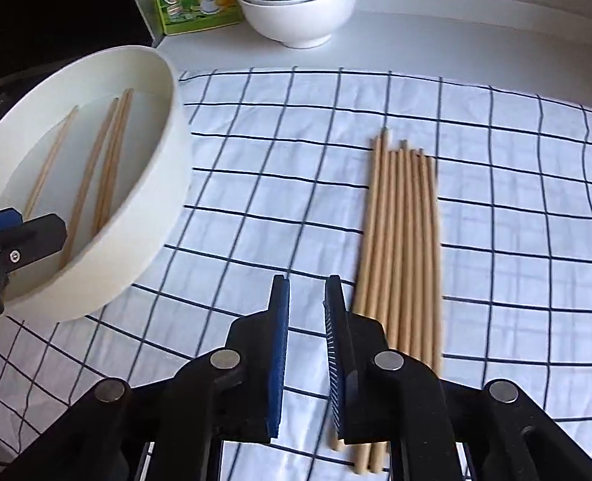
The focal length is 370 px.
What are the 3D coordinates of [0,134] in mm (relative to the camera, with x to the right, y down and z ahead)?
(-346, -112, 315)

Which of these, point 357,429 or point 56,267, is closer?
point 357,429

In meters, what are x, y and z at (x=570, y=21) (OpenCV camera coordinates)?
(0.350, -0.268, 0.309)

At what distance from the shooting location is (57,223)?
0.153 meters

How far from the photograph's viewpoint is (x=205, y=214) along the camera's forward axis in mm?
294

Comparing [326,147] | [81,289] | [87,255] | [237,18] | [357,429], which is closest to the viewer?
[357,429]

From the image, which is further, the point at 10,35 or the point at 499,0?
the point at 10,35

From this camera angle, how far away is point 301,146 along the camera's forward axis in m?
0.309

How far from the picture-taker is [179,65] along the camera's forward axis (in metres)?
0.417

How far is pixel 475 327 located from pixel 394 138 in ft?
0.552

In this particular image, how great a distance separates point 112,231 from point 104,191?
0.350 feet

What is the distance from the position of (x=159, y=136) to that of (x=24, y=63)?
51.3 cm

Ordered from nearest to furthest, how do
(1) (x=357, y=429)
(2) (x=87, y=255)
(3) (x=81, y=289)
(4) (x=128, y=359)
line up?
(1) (x=357, y=429) < (2) (x=87, y=255) < (3) (x=81, y=289) < (4) (x=128, y=359)

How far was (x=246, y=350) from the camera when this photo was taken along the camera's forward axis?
0.088 m

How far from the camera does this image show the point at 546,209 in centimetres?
24.1

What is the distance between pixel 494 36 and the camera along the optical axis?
349 millimetres

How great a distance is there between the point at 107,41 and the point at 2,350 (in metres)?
0.451

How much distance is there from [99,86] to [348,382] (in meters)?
0.419

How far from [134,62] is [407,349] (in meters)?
0.358

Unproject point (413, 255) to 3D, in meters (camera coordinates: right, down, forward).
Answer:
(0.080, 0.011, 0.243)

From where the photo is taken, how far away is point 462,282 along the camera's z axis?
0.232 m

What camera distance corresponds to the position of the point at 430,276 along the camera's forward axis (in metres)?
0.234

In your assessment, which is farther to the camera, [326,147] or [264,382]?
[326,147]
